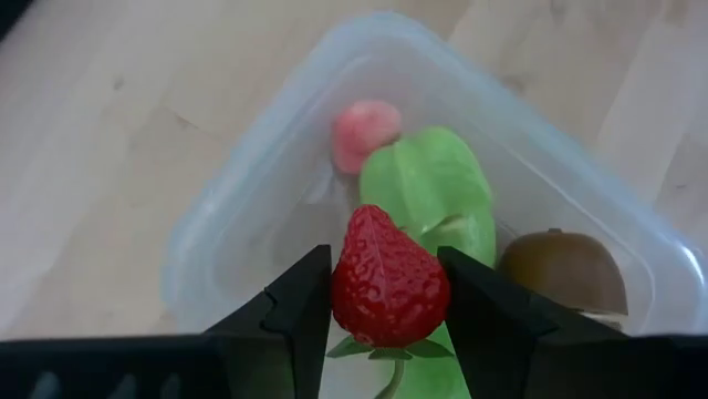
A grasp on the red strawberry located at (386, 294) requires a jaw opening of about 2.9 cm.
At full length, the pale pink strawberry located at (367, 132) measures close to 3.1 cm.
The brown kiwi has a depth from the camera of 12.9 cm.
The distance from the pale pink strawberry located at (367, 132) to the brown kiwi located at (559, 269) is 8.7 cm.
